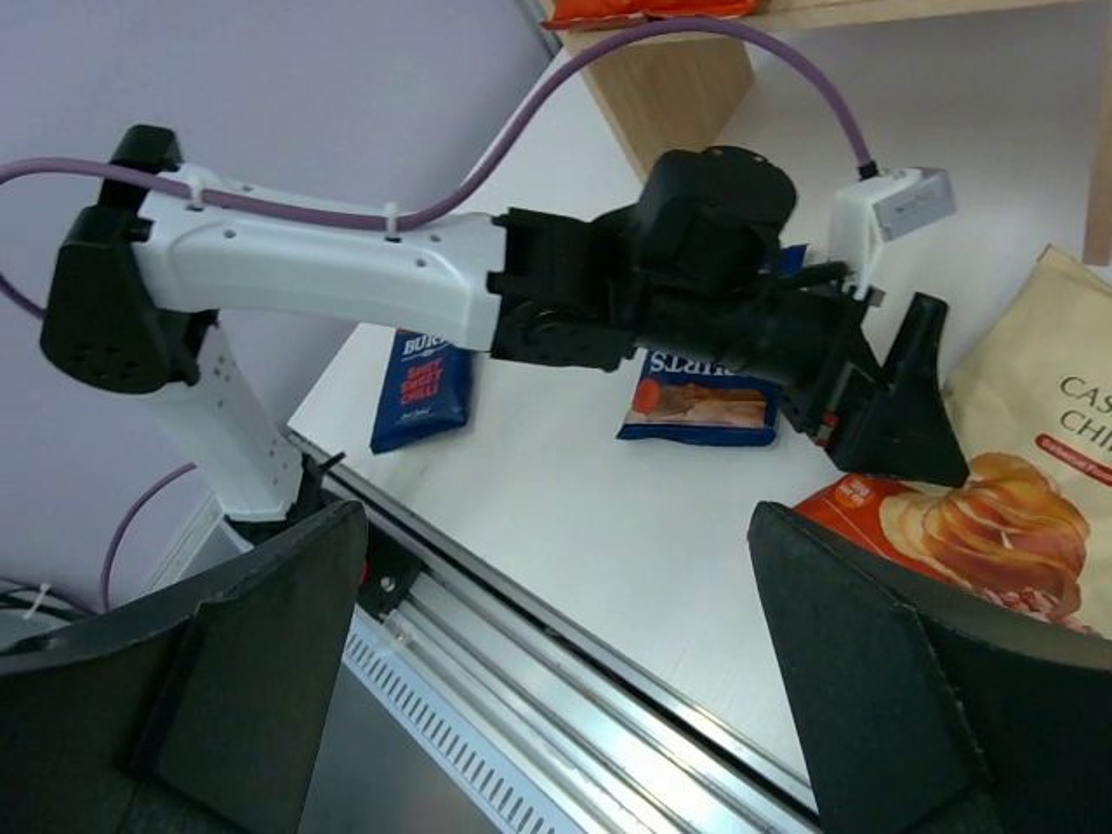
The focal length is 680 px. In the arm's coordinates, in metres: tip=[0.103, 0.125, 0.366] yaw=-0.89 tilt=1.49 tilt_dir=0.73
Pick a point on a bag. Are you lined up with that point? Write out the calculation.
Bag: pixel (1020, 537)
Spot straight below the gripper: (861, 750)
Gap right in the image ≈ 0.117 m
Gap up in the image ≈ 0.095 m
Image right, in the arm's axes = (cos(yaw), sin(yaw)) = (cos(-0.89), sin(-0.89)) = (0.629, -0.777)
Image up, in the arm's axes = (-sin(yaw), cos(yaw)) = (0.777, 0.629)
Move = gap right · image right + gap up · image up = 0.117 · (0.629, -0.777) + 0.095 · (0.777, 0.629) = (0.147, -0.031) m
Target = tip + move = (0.103, 0.125) + (0.147, -0.031) = (0.250, 0.094) m
Distance to move = √(0.147² + (-0.031)²) = 0.150 m
Lined up (within 0.02 m)? 0.150 ≥ 0.02, so no
